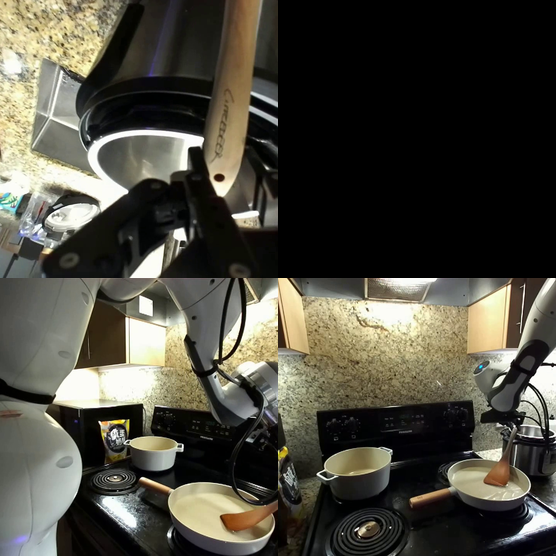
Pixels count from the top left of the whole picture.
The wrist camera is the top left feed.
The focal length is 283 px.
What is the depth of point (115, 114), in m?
0.241
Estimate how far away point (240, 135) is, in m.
0.147
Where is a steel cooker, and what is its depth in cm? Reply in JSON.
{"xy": [185, 54], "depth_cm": 23.1}
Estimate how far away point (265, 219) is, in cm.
12.8
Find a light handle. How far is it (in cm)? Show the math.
Location: (231, 97)
Opposite edges: (212, 94), (249, 98)
Apparent size = √((249 - 212)² + (98 - 94)²) = 37 px
Real size ≈ 2.0 cm
Depth = focal length × real size / apparent size = 283 × 2.0 / 37 = 15.3 cm
